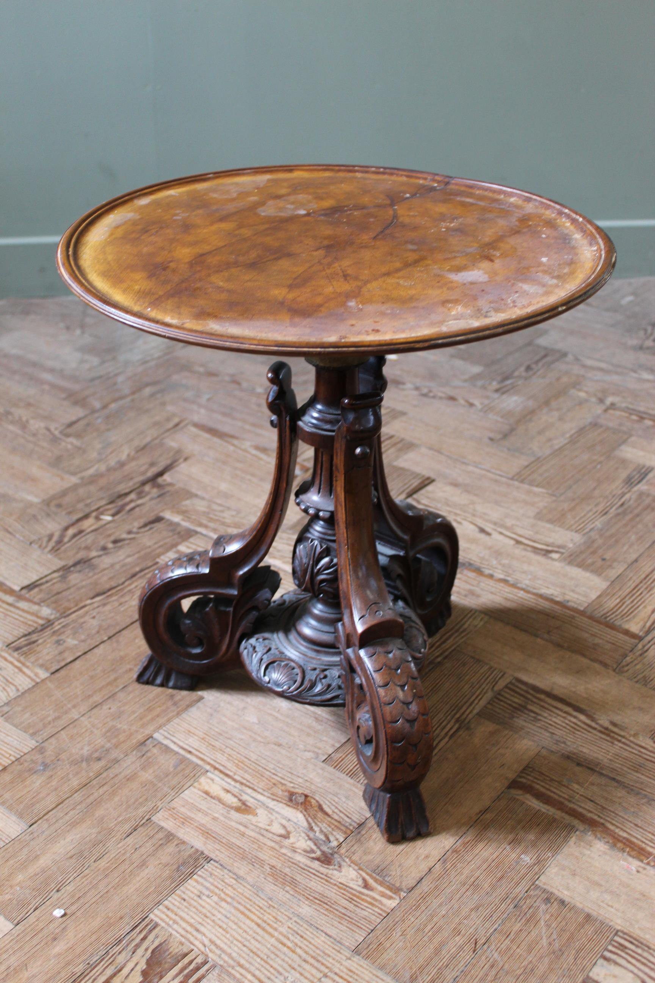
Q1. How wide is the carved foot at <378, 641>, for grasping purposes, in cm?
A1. around 9.1 centimetres

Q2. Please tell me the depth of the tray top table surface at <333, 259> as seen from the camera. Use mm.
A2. around 1699 millimetres

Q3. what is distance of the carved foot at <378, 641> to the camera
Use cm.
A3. around 178.4 centimetres

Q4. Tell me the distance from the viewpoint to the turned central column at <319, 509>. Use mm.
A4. around 1880 millimetres

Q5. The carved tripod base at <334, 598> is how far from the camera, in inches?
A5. around 76.4 inches

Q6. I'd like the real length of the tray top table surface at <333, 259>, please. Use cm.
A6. around 61.7 centimetres

